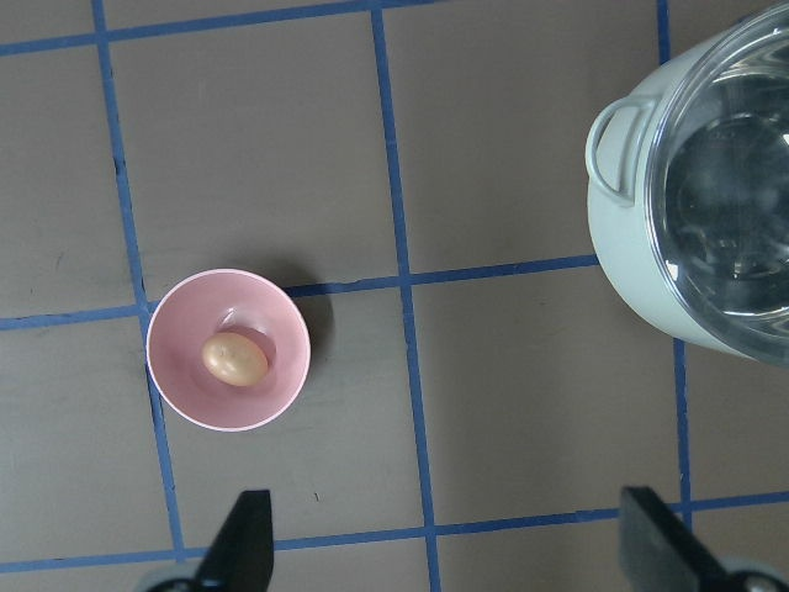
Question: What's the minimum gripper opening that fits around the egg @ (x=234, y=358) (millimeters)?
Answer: 54 millimeters

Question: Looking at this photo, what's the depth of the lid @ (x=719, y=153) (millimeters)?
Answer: 455 millimeters

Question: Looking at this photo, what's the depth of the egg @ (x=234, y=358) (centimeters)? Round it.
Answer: 49 centimeters

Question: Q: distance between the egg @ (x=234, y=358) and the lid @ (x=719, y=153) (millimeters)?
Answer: 432 millimeters

